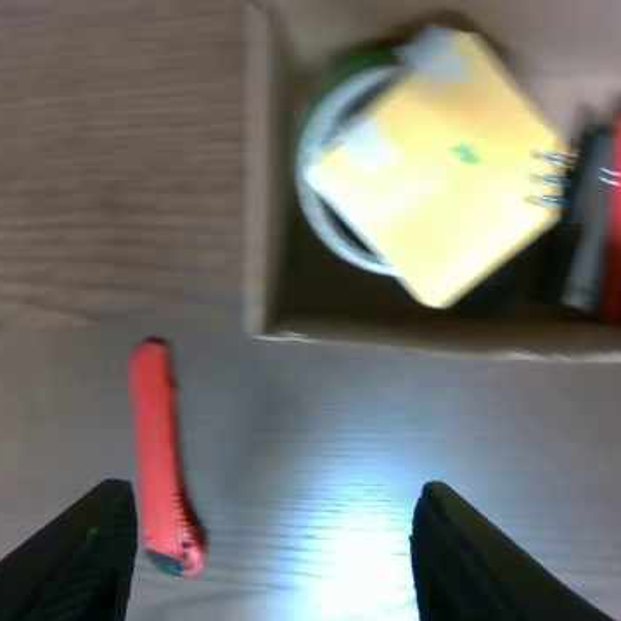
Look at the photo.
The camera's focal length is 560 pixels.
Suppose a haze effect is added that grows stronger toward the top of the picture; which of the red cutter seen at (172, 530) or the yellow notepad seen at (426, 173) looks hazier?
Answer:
the yellow notepad
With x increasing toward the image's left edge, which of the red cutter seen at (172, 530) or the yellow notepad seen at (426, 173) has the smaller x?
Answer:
the yellow notepad
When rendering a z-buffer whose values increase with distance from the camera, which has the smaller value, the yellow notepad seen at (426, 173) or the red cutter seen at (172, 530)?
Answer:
the yellow notepad
